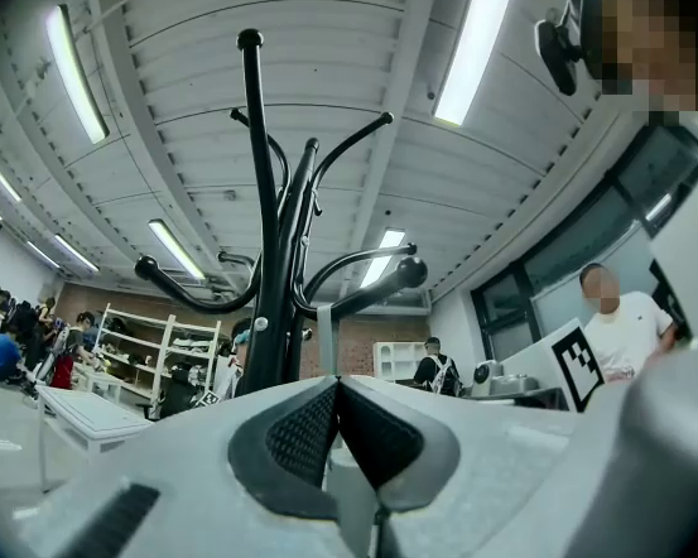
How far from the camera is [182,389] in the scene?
183.5 cm

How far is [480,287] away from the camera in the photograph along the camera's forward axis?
2984 mm

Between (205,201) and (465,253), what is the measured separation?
3471 millimetres

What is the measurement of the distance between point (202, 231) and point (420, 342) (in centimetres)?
400.5

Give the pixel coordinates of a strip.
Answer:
(326, 338)

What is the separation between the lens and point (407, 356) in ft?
10.773

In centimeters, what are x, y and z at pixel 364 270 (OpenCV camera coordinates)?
(23.2, -12.6, 289.1)

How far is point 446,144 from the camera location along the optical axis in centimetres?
131.7

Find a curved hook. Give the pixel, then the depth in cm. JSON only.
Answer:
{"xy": [403, 273], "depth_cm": 12.7}

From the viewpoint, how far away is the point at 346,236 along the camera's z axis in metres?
2.329

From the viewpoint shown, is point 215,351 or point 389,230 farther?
point 215,351

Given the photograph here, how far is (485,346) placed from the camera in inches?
103.20

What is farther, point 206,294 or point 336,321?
point 206,294

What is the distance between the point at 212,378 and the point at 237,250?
2.008 m

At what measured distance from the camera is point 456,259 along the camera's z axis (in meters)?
2.781

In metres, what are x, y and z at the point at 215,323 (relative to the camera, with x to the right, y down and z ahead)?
(-2.573, 0.860, 3.131)

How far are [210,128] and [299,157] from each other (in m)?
0.795

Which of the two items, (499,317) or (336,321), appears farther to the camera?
(499,317)

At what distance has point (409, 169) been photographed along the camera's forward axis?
156.1 cm
